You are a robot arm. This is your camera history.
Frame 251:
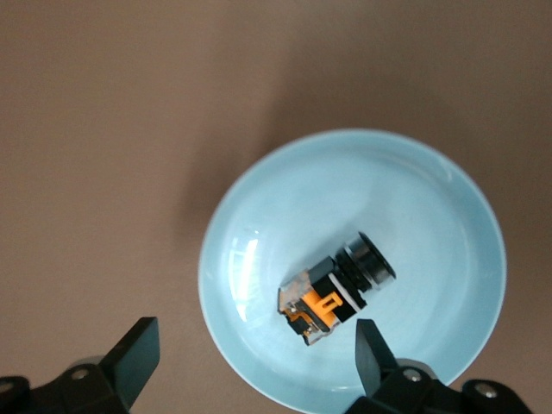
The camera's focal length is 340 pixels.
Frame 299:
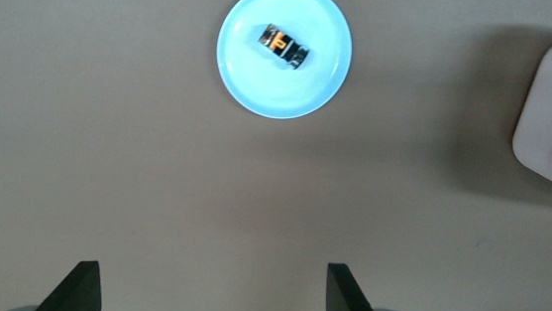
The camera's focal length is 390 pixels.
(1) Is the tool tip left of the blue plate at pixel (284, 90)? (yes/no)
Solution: yes
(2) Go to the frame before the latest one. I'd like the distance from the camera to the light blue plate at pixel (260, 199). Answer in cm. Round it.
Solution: The light blue plate at pixel (260, 199) sits about 21 centimetres away.
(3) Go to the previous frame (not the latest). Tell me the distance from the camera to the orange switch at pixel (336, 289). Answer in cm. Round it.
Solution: It's 19 centimetres away.
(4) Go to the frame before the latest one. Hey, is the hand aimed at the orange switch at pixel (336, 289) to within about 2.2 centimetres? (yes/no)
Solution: no
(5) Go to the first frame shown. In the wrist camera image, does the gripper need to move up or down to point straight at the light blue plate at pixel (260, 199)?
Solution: Move up in the image.
